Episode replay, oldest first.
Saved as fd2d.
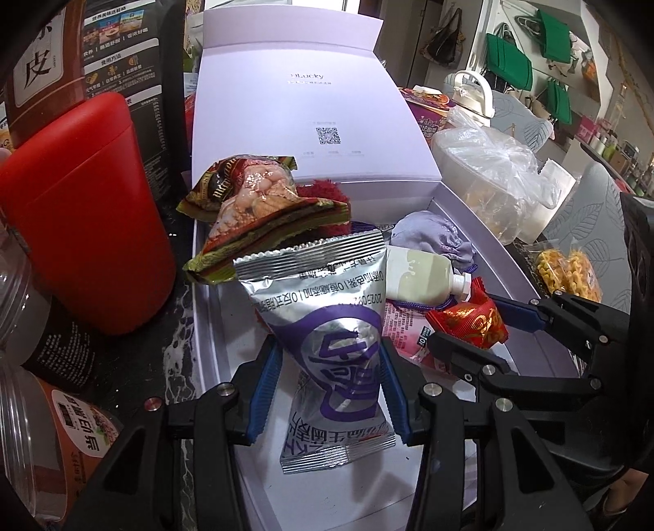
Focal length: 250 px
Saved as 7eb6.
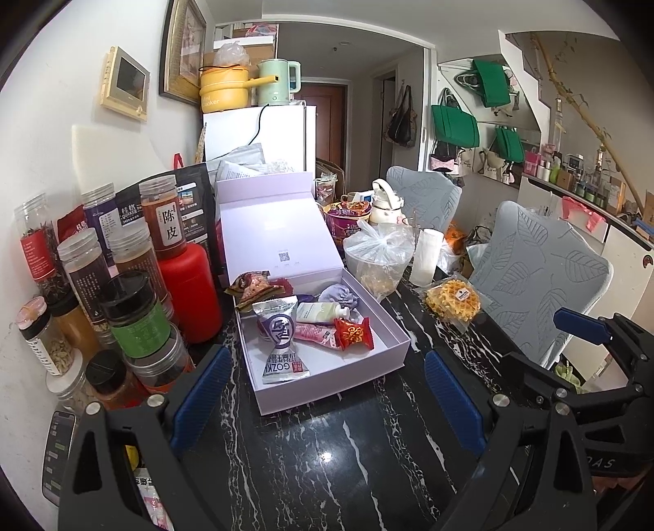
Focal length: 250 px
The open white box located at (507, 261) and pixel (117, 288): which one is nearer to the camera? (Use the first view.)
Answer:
pixel (117, 288)
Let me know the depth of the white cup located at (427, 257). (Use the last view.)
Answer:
around 50.9 cm
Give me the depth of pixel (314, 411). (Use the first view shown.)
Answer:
around 10.2 cm
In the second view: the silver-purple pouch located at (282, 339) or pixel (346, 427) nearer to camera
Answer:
pixel (346, 427)
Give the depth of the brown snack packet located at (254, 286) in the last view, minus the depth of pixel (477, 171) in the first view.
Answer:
18.3 cm
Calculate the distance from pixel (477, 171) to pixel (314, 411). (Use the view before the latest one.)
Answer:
around 23.7 cm
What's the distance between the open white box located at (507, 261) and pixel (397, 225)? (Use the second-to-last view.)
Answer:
around 10.5 cm
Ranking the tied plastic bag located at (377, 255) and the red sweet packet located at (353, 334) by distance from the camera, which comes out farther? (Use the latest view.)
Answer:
the tied plastic bag
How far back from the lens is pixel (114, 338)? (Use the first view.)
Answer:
around 13.8 cm
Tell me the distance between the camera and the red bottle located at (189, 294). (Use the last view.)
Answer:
around 33.8 cm
